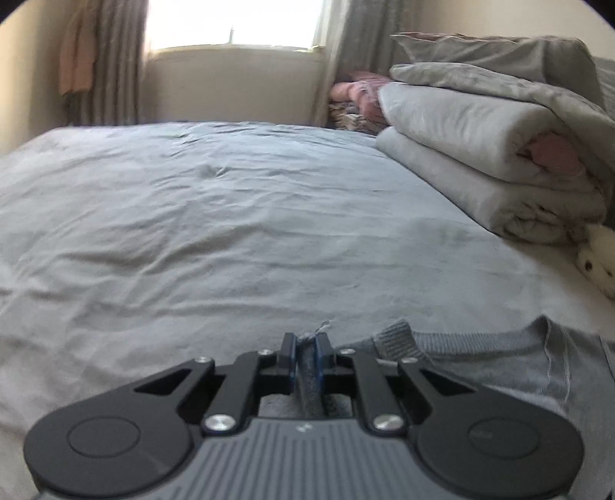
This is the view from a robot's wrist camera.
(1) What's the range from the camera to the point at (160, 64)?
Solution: 1.50 m
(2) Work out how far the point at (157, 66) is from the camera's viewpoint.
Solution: 1.50 m
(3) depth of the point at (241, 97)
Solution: 1.77 m
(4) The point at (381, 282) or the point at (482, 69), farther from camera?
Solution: the point at (482, 69)
